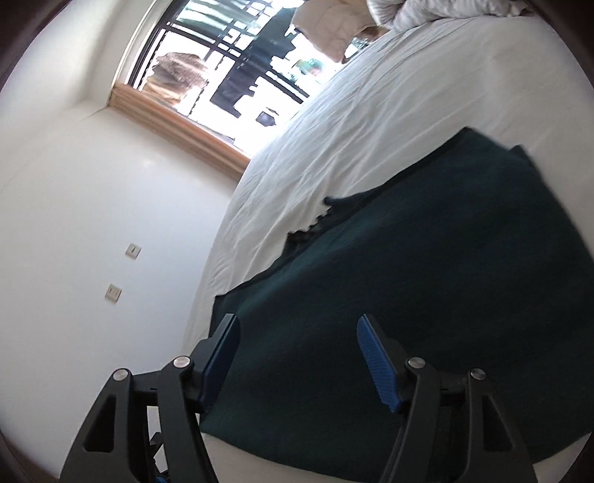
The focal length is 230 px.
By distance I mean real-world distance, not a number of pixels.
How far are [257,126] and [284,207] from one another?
120.25 inches

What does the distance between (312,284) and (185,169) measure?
1.98 m

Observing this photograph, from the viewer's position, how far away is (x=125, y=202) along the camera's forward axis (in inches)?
49.07

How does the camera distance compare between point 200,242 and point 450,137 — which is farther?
point 200,242

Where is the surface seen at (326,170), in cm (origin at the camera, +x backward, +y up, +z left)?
(-38.0, 15.2, -4.8)

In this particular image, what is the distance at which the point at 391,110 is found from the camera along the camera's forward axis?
0.31 m

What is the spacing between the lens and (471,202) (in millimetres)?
132

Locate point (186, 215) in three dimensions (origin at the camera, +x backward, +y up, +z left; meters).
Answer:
(-1.566, 0.319, 0.851)

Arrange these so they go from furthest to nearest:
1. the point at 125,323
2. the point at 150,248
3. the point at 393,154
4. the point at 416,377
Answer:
the point at 150,248, the point at 125,323, the point at 393,154, the point at 416,377

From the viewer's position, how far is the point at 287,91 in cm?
176.9

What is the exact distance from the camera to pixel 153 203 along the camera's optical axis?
1.41 meters

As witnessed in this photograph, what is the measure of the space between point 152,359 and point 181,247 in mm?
779

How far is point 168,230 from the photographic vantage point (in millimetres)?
1409

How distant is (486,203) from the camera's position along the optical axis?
0.12m

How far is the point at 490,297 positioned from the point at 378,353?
0.276 feet

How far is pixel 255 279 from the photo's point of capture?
364mm

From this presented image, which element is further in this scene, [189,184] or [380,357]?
[189,184]

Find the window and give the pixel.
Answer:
[230, 67]
